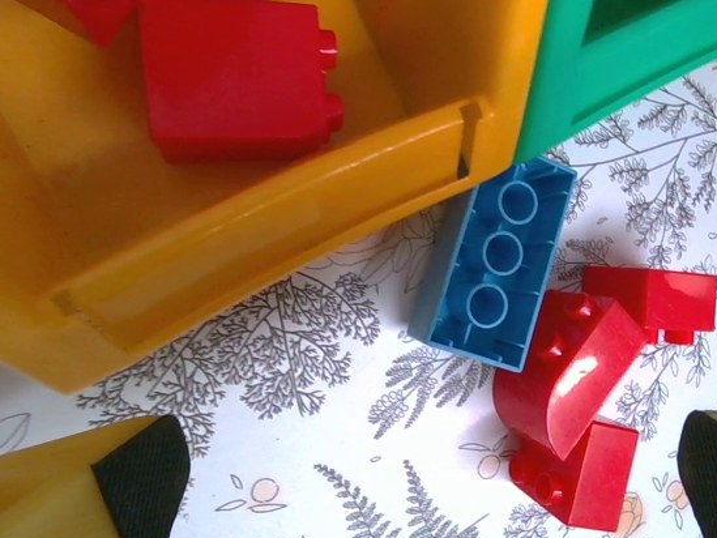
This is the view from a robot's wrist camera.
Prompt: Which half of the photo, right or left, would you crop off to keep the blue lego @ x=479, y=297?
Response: left

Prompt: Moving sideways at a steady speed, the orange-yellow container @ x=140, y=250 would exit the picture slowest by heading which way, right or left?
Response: right

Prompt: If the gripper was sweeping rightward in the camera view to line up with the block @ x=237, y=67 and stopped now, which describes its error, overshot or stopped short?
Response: overshot

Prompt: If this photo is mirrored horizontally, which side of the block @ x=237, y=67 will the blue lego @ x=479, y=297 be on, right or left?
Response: left

